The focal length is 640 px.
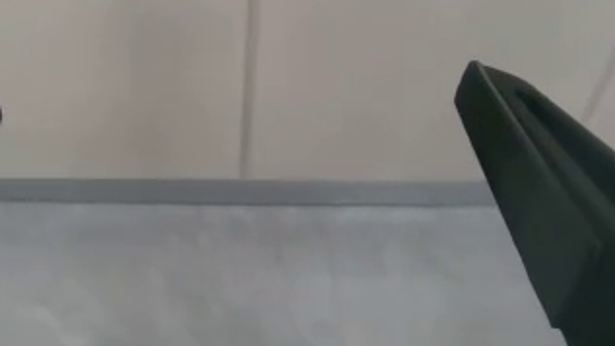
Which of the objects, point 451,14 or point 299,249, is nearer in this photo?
point 451,14

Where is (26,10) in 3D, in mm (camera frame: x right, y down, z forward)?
(-291, -167, 597)

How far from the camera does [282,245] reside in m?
0.90

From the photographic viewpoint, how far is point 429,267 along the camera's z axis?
2.984 feet

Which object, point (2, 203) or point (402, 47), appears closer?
point (402, 47)

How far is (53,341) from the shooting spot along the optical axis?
75.3 cm

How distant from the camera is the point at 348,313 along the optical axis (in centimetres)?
84.2

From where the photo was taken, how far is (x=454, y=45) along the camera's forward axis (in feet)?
2.37

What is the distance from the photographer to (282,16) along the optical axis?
0.66 metres

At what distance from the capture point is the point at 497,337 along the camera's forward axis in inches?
33.61

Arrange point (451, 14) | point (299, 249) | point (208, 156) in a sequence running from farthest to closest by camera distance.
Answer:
point (299, 249) → point (208, 156) → point (451, 14)

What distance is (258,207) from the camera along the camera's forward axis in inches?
36.84

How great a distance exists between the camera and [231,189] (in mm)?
895

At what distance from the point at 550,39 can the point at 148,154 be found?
0.48m

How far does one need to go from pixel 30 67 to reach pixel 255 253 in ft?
1.31

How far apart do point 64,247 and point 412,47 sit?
52.5cm

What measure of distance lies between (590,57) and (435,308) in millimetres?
355

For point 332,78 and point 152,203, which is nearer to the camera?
point 332,78

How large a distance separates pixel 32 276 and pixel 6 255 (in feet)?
0.17

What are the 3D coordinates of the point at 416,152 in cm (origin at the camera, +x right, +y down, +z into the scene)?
(13.2, -2.8, 84.0)

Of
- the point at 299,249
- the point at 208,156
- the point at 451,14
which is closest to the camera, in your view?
the point at 451,14

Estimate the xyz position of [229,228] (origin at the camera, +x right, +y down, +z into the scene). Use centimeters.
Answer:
(-11.5, 7.8, 90.3)

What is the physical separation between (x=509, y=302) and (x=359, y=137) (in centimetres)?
29.9
